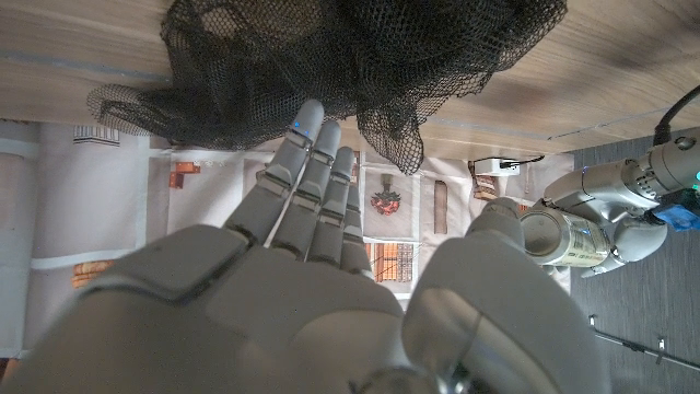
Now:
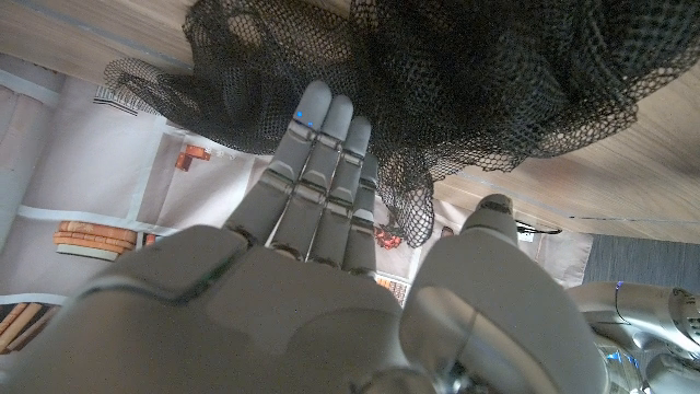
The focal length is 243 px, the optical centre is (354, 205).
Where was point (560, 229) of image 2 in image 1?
[542, 154]
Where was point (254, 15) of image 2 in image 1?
[227, 6]
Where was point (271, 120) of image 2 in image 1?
[260, 105]
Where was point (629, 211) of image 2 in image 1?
[597, 116]
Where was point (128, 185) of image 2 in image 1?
[129, 215]
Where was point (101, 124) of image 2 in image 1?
[87, 163]
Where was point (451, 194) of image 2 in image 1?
[436, 147]
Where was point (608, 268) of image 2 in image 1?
hidden
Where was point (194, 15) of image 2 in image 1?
[169, 21]
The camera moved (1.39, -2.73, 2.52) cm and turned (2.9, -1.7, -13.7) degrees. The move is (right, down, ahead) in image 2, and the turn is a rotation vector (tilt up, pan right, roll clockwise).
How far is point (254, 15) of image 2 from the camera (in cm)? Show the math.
Same point in image 1: (227, 6)
Lens distortion: small, but non-square pixels can throw off triangulation
Estimated depth ≈ 17.2 cm
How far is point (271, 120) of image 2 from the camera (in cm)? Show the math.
Same point in image 1: (260, 105)
Lens distortion: small, but non-square pixels can throw off triangulation
Estimated depth ≈ 23.1 cm
